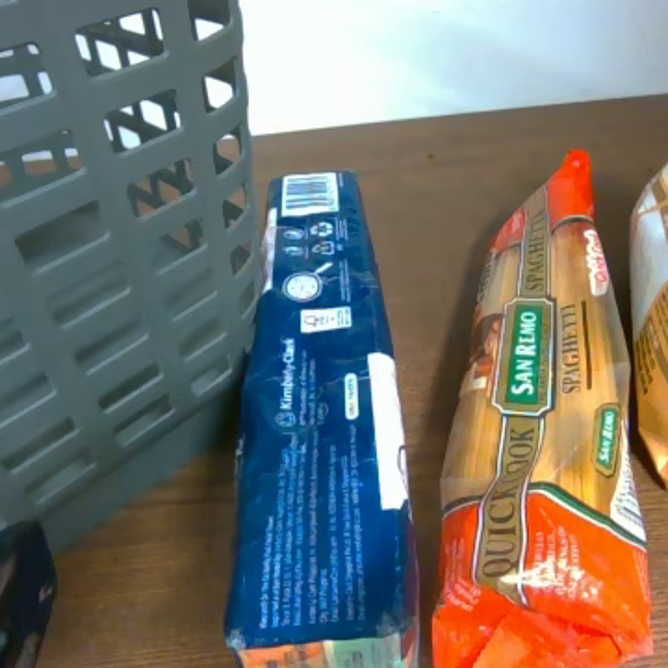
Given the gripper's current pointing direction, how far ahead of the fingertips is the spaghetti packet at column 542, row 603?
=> Roughly 2.3in.
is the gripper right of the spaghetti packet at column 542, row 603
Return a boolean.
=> False
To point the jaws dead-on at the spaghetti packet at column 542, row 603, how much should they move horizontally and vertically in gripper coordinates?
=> 2.0in to the right; 3.1in down.
